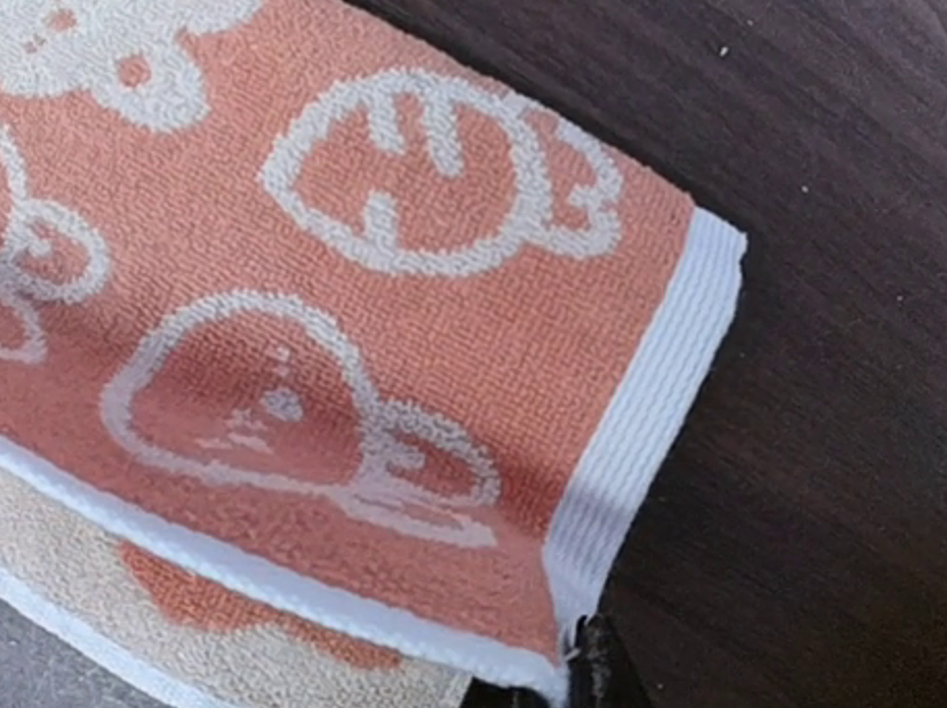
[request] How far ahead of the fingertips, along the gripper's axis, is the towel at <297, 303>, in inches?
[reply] 1.7
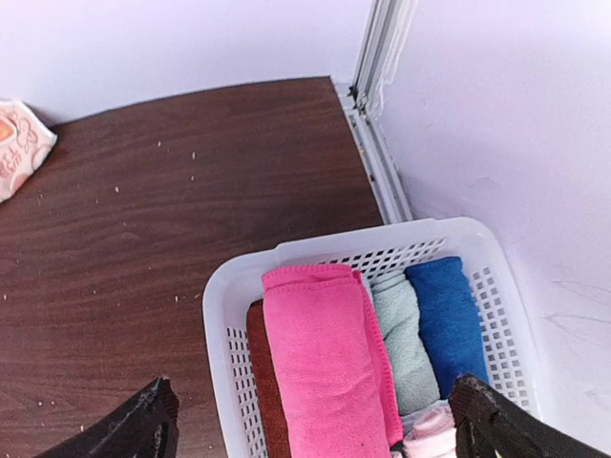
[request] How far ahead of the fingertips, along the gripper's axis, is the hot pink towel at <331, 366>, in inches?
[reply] 3.1
